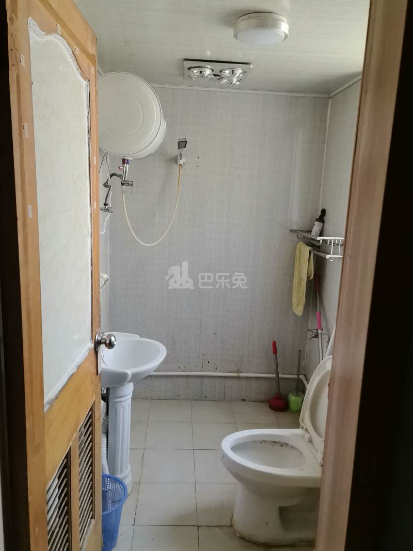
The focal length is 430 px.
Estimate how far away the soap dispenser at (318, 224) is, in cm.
285.1
